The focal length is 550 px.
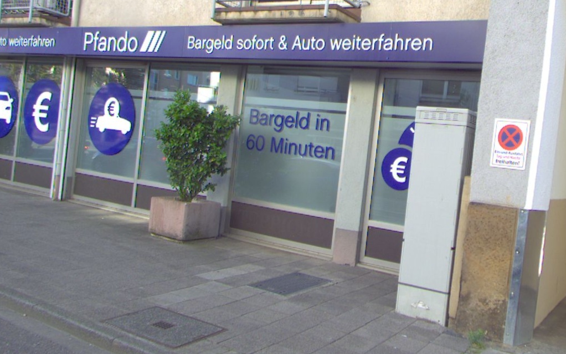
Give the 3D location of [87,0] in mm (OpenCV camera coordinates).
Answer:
(-3357, -2971, 10210)

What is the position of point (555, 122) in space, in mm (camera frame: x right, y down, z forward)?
(2320, -448, 4377)

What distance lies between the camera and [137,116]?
30.9 ft

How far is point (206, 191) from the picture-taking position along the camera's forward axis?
8027mm

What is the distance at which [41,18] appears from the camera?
32.8ft

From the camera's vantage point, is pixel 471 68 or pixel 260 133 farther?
pixel 260 133

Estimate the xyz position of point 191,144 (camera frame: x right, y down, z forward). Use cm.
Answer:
(-115, -40, 737)

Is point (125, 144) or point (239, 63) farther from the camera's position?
point (125, 144)

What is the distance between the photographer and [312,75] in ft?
27.2

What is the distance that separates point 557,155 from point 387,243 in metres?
2.55

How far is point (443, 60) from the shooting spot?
5.70 m

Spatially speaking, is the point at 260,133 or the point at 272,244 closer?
the point at 272,244

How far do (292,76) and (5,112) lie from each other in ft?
20.8

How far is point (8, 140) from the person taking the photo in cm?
1282

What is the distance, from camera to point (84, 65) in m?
10.3

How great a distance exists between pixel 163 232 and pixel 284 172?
1.78 m

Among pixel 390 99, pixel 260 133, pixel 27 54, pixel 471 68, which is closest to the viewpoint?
pixel 471 68

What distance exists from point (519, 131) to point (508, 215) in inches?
27.2

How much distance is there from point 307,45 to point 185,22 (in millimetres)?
2745

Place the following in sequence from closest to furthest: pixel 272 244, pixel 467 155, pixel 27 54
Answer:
pixel 467 155 → pixel 272 244 → pixel 27 54

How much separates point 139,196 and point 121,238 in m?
1.79

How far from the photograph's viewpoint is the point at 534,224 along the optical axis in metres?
4.33

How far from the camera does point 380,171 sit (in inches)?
272
